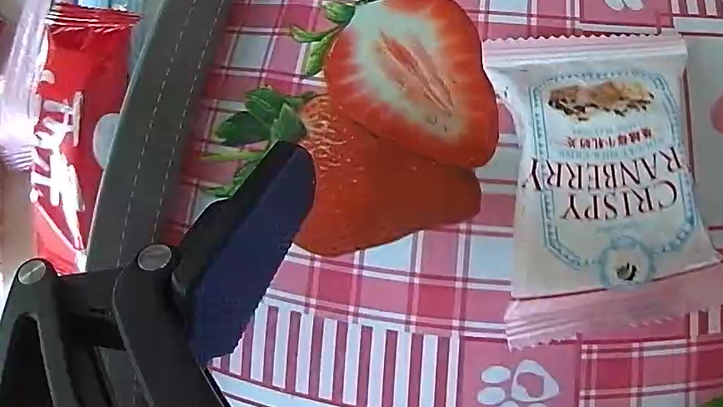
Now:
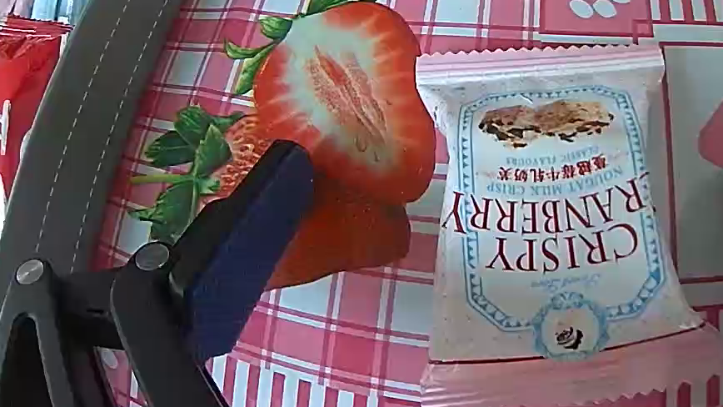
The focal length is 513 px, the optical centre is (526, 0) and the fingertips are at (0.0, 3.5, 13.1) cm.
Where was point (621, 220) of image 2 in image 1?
[664, 178]
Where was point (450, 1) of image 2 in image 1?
out of view
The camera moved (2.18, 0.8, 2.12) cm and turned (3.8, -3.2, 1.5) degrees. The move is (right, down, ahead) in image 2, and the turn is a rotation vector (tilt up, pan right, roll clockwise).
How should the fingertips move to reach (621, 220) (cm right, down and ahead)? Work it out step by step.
Same point in image 1: (664, 178)
Lens distortion: significant, but it mostly cancels in the depth
With the camera's turn undone = (664, 178) rotated by (-3.8, 3.2, -1.5) degrees = (705, 216)
Disparity in x = 705 - 621 = 84 px
Pixels from centre = 705 - 526 = 179 px
Depth = (focal length · move right - pixels from centre · move ahead) / disparity = (513 · 2.18 - 179 · 2.12) / 84 = (1118.34 - 379.48) / 84 = 738.86 / 84 = 8.8 cm
Right of the camera ≈ 1.8 cm
Down from the camera ≈ 4.1 cm
Offset = (right, down, depth) - fingertips = (1.8, 4.1, 8.8) - (0.0, 3.5, 13.1) = (1.8, 0.6, -4.3) cm
Between the fingers? maybe
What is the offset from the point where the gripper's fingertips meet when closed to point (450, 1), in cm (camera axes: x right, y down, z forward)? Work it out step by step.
Same point in image 1: out of view, so can't triangulate
Depth by eye ≈ 13.8 cm
Right of the camera = (x - centre x) · depth / focal length = (450 - 526) · 13.8 / 513 = -2.0 cm
Down from the camera = (y - centre y) · depth / focal length = (1 - 0) · 13.8 / 513 = 0.0 cm
Offset = (right, down, depth) - fingertips = (-2.0, 0.0, 13.8) - (0.0, 3.5, 13.1) = (-2.0, -3.5, 0.7) cm
Between the fingers? no
